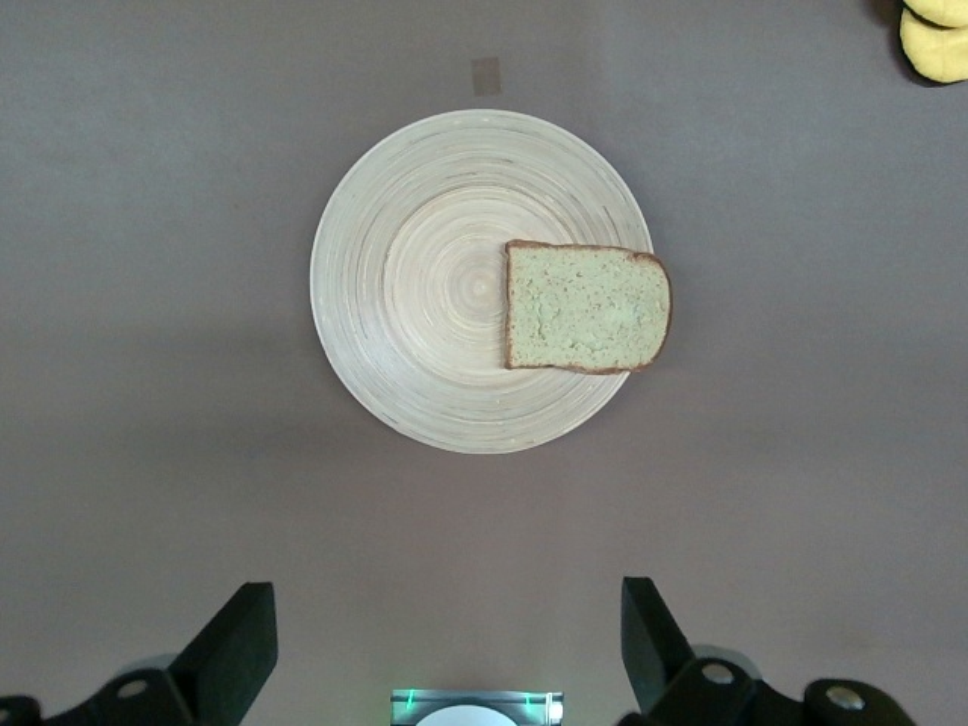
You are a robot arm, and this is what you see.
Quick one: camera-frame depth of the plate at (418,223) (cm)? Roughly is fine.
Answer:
53
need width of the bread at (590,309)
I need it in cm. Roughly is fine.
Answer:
14
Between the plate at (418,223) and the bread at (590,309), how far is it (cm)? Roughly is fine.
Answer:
17
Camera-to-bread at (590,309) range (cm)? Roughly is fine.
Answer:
51
